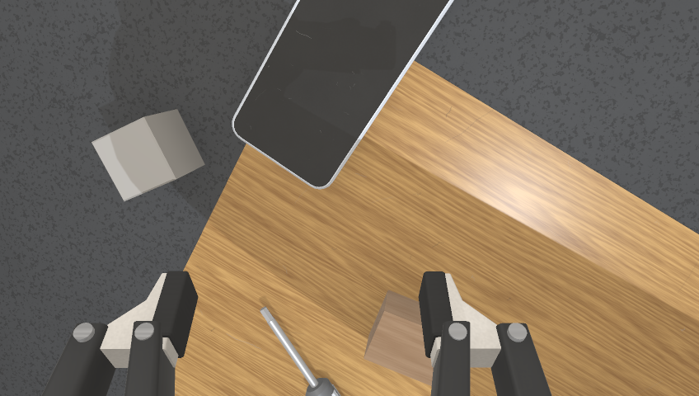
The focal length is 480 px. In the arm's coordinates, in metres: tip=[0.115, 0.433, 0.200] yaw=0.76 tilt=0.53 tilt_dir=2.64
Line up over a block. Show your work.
Block: pixel (400, 339)
Where the gripper would land: (375, 156)
Gap right in the picture: about 0.023 m
Gap up in the picture: about -0.113 m
Picture right, in the arm's axes = (cos(yaw), sin(yaw)) = (cos(0.76), sin(0.76)) = (0.725, 0.689)
Picture up, in the arm's axes = (-sin(yaw), cos(yaw)) = (-0.689, 0.725)
Move = gap right * picture right + gap up * picture up = 0.023 * (0.725, 0.689) + (-0.113) * (-0.689, 0.725) = (0.095, -0.066) m
Goal = tip + move = (0.115, 0.433) + (0.095, -0.066) = (0.210, 0.367) m
Length of the move = sqrt(0.095^2 + (-0.066)^2) = 0.116 m
Lined up before moving (within 0.02 m)? 0.116 >= 0.02, so no
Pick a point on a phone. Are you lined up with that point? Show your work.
Phone: pixel (330, 80)
Where the gripper would land: (375, 156)
Gap right in the picture: about -0.026 m
Gap up in the picture: about 0.047 m
Picture right, in the arm's axes = (cos(yaw), sin(yaw)) = (cos(0.76), sin(0.76)) = (0.725, 0.689)
Picture up, in the arm's axes = (-sin(yaw), cos(yaw)) = (-0.689, 0.725)
Move = gap right * picture right + gap up * picture up = -0.026 * (0.725, 0.689) + 0.047 * (-0.689, 0.725) = (-0.051, 0.016) m
Goal = tip + move = (0.115, 0.433) + (-0.051, 0.016) = (0.064, 0.449) m
Length of the move = sqrt((-0.051)^2 + 0.016^2) = 0.053 m
Lined up (within 0.02 m)? 0.053 >= 0.02, so no
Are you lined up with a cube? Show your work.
Cube: pixel (148, 153)
Where the gripper would land: (375, 156)
Gap right in the picture: about -0.131 m
Gap up in the picture: about 0.004 m
Picture right, in the arm's axes = (cos(yaw), sin(yaw)) = (cos(0.76), sin(0.76)) = (0.725, 0.689)
Picture up, in the arm's axes = (-sin(yaw), cos(yaw)) = (-0.689, 0.725)
Move = gap right * picture right + gap up * picture up = -0.131 * (0.725, 0.689) + 0.004 * (-0.689, 0.725) = (-0.098, -0.087) m
Goal = tip + move = (0.115, 0.433) + (-0.098, -0.087) = (0.017, 0.346) m
Length of the move = sqrt((-0.098)^2 + (-0.087)^2) = 0.131 m
Lined up (within 0.02 m)? 0.131 >= 0.02, so no
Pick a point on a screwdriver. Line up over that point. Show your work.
Screwdriver: pixel (315, 384)
Where the gripper would land: (375, 156)
Gap right in the picture: about -0.037 m
Gap up in the picture: about -0.167 m
Picture right, in the arm's axes = (cos(yaw), sin(yaw)) = (cos(0.76), sin(0.76)) = (0.725, 0.689)
Picture up, in the arm's axes = (-sin(yaw), cos(yaw)) = (-0.689, 0.725)
Move = gap right * picture right + gap up * picture up = -0.037 * (0.725, 0.689) + (-0.167) * (-0.689, 0.725) = (0.088, -0.147) m
Goal = tip + move = (0.115, 0.433) + (0.088, -0.147) = (0.203, 0.286) m
Length of the move = sqrt(0.088^2 + (-0.147)^2) = 0.171 m
Lined up before moving (within 0.02 m)? 0.171 >= 0.02, so no
